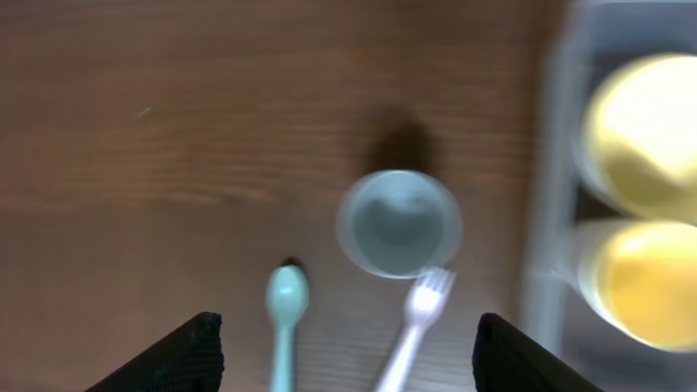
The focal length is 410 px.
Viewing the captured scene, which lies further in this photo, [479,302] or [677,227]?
[479,302]

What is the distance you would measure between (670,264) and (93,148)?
497mm

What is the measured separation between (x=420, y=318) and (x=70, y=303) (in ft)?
1.174

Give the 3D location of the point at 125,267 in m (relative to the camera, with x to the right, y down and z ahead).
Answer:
(-0.227, 0.073, 0.409)

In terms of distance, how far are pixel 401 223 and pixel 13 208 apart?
0.420 m

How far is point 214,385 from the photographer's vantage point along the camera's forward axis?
0.096 m

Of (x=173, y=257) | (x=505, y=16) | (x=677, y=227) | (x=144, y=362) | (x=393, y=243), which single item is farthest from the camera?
(x=173, y=257)

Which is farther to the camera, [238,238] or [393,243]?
[238,238]

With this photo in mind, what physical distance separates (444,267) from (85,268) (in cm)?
36.2

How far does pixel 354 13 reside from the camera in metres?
0.379

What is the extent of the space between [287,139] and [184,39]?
150mm

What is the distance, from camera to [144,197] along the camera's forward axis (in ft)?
1.334

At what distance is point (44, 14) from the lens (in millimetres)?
427

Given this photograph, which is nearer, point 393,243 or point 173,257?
point 393,243

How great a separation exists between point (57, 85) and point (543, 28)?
488 millimetres

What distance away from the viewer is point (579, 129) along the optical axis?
0.350 meters

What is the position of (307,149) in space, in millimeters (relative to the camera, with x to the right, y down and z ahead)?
(-39, -44, 383)

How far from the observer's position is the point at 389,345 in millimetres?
370

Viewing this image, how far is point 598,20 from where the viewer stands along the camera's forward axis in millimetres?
346

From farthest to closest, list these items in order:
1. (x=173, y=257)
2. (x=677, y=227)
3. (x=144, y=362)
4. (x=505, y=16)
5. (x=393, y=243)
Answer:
(x=173, y=257)
(x=505, y=16)
(x=393, y=243)
(x=677, y=227)
(x=144, y=362)

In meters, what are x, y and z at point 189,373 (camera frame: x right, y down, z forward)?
(-0.032, 0.036, 0.082)

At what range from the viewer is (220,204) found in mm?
395

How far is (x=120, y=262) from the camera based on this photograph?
409 mm
